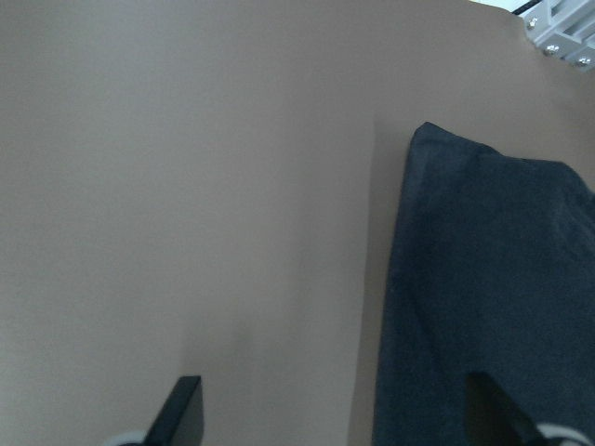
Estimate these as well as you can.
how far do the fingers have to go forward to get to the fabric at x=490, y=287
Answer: 0.102 m
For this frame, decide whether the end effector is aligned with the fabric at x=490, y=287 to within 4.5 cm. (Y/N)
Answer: N
